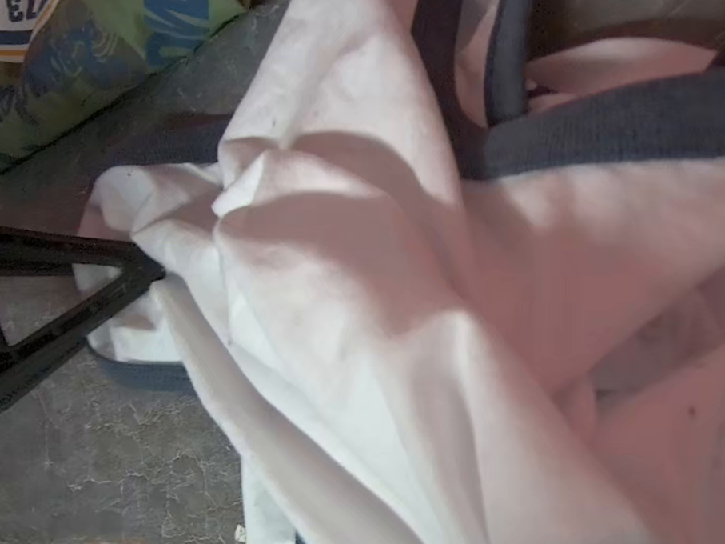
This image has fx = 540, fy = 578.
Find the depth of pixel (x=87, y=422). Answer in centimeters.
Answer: 32.9 centimeters
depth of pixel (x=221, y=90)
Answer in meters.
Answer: 0.293 meters
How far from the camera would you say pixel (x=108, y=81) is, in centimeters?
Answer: 31.4 centimeters
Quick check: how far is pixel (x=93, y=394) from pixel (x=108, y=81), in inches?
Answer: 5.9 inches
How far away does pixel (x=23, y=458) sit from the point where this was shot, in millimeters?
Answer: 360 millimeters
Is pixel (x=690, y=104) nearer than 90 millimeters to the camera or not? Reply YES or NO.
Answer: NO
